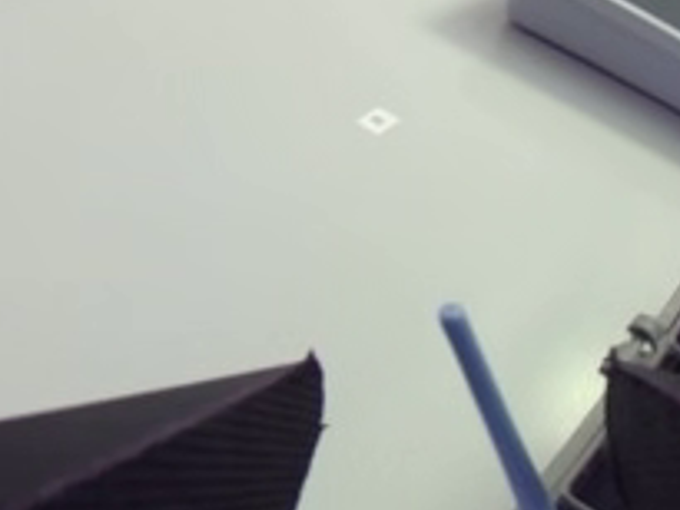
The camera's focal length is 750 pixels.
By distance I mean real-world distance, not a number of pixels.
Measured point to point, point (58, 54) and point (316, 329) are 0.237 m apart.
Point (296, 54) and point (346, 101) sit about 0.051 m from each other.
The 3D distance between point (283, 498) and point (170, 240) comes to 0.238 m.
